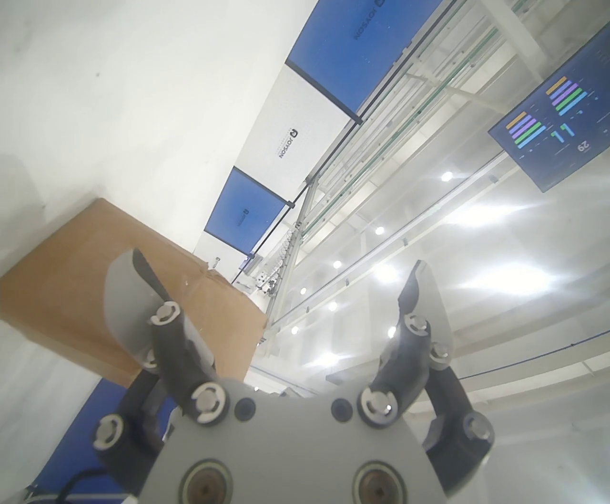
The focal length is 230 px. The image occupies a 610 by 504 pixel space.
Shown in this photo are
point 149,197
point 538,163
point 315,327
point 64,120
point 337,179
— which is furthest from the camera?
point 315,327

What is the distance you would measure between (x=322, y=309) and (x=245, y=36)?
23.283ft

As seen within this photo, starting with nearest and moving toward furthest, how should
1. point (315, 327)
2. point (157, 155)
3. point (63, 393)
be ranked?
point (157, 155) → point (63, 393) → point (315, 327)

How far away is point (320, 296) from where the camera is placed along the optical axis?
6.73 meters

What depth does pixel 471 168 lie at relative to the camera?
395.5 centimetres

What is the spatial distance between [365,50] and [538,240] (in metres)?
3.83

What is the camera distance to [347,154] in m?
6.14

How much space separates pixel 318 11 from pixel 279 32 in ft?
9.16

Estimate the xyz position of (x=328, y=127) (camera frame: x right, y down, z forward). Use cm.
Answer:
(38.4, -148.9, 270.6)

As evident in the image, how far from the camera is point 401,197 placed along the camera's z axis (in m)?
5.24

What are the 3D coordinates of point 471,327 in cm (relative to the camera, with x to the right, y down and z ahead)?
(364.4, 156.8, 459.7)

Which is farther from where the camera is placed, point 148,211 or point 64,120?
point 148,211

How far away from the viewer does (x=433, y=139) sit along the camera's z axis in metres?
4.70

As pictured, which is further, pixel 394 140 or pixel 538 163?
pixel 394 140

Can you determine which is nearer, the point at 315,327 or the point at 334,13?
the point at 334,13

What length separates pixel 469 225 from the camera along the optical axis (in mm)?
4143

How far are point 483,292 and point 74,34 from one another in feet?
18.09

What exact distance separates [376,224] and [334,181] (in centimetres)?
181.1

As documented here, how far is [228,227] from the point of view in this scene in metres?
4.03

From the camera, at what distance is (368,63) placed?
7.354 feet

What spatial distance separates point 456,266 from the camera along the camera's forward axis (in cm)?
443.2

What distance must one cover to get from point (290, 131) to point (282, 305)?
6.18m

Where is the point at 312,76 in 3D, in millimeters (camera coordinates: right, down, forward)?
(178, -1917, 2424)
